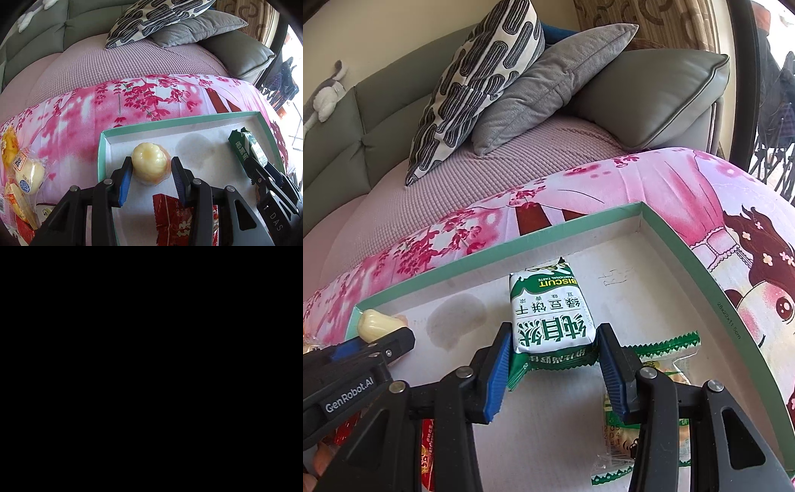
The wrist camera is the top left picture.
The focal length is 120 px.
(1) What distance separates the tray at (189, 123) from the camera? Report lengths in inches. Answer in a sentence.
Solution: The camera sees the tray at (189, 123) at a depth of 5.7 in.
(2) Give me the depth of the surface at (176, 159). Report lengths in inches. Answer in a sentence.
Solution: The distance between the lens and the surface at (176, 159) is 4.2 in.
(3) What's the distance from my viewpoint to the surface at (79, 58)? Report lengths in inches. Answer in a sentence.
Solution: Looking through the camera, the surface at (79, 58) is about 10.1 in away.
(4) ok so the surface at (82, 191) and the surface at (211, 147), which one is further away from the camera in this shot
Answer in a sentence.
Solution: For the surface at (82, 191) versus the surface at (211, 147), the deeper object is the surface at (211, 147).
